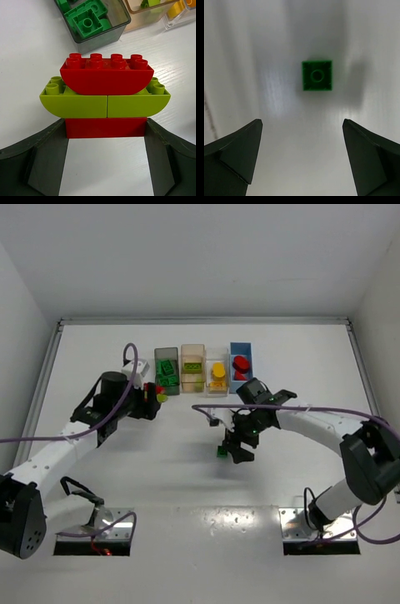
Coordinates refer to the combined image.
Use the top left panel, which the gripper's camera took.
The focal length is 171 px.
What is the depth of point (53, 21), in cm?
27.0
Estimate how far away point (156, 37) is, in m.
0.295
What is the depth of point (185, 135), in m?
0.291
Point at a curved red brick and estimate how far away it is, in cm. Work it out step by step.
Position in the image: (106, 74)
Edge pixels: (60, 74), (153, 74)
Size in the image = 153 − 60 = 93 px
True size ≈ 6.1 cm
Depth = focal length × true size ÷ size in the image = 171 × 6.1 ÷ 93 = 11.2 cm
